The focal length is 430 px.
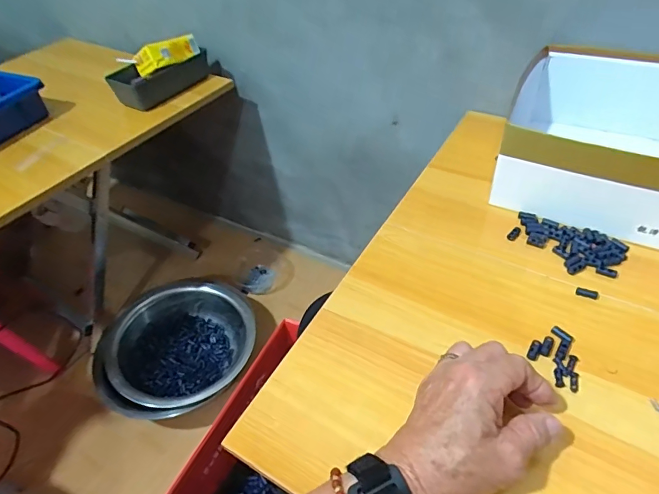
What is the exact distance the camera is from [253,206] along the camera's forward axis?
126.5 cm

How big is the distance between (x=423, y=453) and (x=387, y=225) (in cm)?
29.1

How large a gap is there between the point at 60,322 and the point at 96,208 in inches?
15.79

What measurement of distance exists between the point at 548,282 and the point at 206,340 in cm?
77.4

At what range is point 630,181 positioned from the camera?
1.468 ft

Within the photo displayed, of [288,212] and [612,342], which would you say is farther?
[288,212]

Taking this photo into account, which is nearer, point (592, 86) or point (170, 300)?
point (592, 86)

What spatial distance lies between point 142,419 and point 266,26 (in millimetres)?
804

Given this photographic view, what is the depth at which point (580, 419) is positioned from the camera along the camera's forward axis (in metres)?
0.345

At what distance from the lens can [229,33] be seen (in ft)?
2.897

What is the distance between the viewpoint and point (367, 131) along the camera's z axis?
33.02 inches

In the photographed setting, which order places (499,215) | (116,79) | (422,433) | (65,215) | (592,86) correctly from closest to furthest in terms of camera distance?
(422,433)
(499,215)
(592,86)
(116,79)
(65,215)

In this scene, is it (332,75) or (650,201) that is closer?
(650,201)

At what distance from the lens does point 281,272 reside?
117.2 cm

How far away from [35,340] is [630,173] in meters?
1.279

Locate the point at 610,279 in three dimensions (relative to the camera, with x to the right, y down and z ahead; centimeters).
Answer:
(28.6, 3.3, 44.1)

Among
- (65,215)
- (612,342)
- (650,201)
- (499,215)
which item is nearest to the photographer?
(612,342)

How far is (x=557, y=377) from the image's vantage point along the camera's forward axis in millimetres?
369

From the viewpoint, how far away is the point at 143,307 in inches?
38.12

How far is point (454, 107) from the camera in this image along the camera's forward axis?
73.5 centimetres

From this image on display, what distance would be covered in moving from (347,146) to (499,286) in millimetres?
517

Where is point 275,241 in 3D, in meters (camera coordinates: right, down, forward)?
(-0.163, -0.016, 1.304)

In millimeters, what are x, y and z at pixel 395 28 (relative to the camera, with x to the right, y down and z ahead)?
(107, -354, 701)
